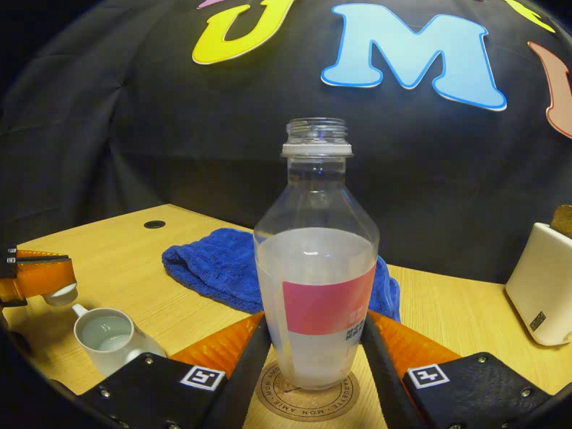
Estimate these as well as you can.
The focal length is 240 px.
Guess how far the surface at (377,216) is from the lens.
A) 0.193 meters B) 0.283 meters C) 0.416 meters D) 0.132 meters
C
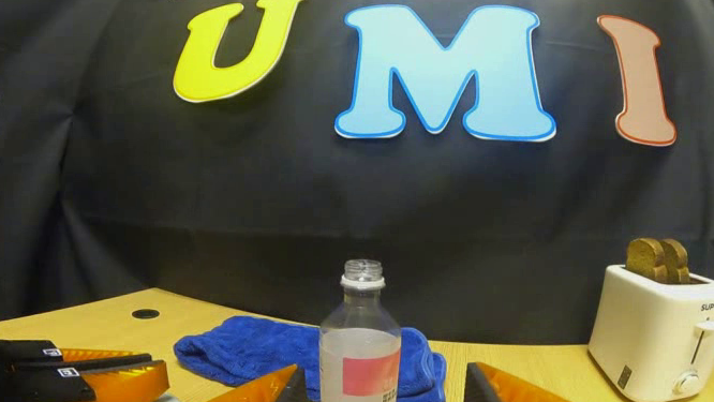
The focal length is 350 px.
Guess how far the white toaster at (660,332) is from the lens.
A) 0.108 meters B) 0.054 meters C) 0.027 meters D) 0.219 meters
D
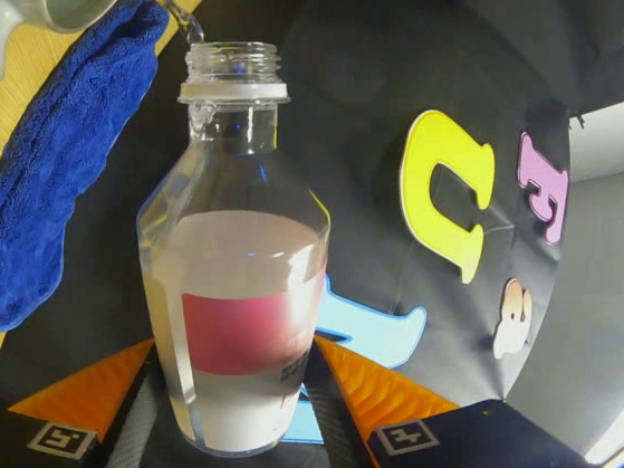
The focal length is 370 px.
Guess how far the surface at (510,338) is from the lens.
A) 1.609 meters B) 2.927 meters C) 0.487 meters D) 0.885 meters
D
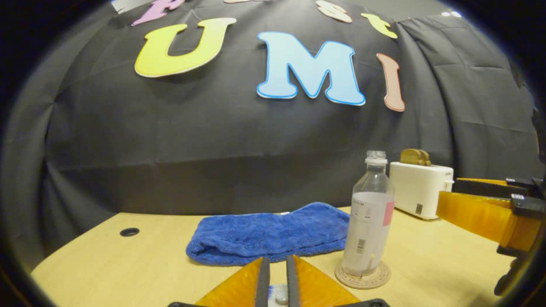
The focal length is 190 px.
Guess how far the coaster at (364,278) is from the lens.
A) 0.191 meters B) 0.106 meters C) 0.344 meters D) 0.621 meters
A
